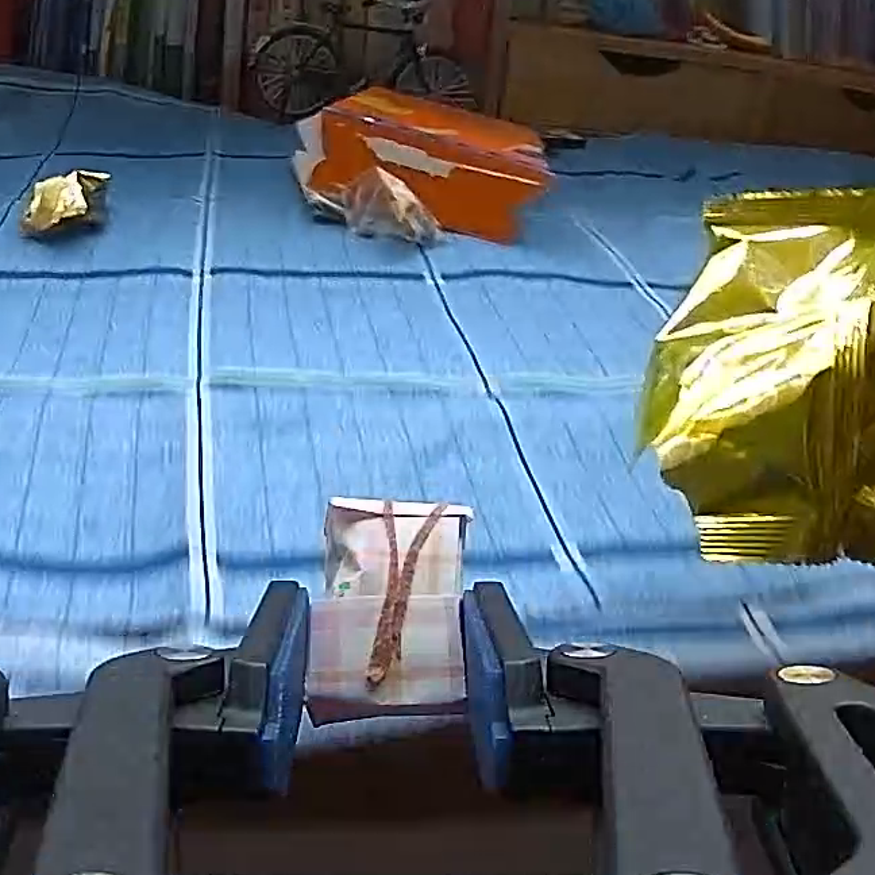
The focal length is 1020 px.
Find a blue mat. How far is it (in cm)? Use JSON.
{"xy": [22, 351], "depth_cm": 38.0}
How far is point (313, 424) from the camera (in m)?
0.354
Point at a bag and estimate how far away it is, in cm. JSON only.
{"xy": [859, 378], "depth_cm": 21.9}
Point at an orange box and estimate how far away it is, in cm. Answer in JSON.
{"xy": [440, 162], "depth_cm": 56.0}
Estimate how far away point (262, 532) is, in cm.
29.8
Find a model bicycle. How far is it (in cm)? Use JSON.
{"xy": [366, 61], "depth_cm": 77.8}
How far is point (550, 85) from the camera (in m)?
0.798
